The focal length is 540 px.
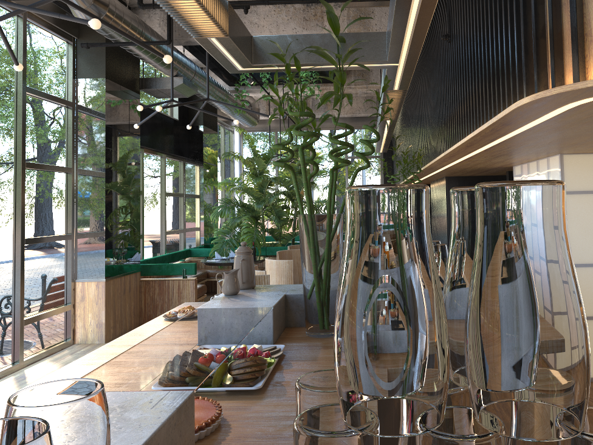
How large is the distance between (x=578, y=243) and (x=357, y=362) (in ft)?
15.9

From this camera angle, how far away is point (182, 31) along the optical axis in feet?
24.7

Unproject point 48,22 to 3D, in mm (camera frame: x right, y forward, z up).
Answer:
(-2828, 6344, 2299)

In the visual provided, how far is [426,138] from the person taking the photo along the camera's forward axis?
6259mm

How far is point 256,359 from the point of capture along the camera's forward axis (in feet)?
5.87

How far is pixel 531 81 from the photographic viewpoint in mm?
2266

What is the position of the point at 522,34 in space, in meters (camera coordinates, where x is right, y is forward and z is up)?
(1.01, 2.27, 0.84)

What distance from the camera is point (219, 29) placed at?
7.03ft

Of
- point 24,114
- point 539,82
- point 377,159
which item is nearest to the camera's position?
point 539,82

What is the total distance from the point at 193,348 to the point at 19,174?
5.14 m

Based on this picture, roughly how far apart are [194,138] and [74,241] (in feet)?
14.4

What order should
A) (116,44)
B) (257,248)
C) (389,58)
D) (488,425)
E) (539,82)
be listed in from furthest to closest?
(257,248), (116,44), (389,58), (539,82), (488,425)

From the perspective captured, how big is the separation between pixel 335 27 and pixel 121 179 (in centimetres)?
559

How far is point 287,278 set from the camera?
506cm

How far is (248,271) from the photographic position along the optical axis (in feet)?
9.02

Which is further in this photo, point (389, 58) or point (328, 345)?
point (389, 58)

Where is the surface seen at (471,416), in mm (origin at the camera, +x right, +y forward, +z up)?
(158, 486, -174)

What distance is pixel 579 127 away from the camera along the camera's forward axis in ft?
9.67

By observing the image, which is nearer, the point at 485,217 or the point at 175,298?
the point at 485,217

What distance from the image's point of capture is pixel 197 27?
2.10 metres

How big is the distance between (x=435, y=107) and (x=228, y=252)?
4860 millimetres

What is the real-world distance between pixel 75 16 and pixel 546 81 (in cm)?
492
